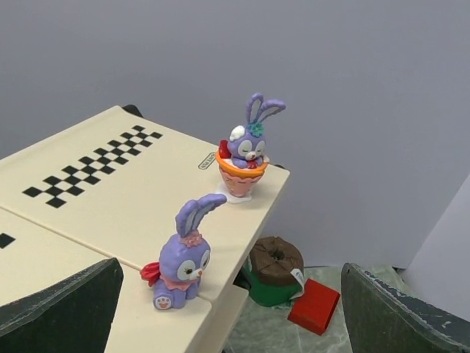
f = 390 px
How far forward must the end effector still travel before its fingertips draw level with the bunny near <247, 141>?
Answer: Around 19.9 centimetres
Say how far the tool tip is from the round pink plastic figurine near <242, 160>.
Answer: Around 22.7 centimetres
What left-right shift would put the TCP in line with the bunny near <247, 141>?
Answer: Right 0.6 centimetres
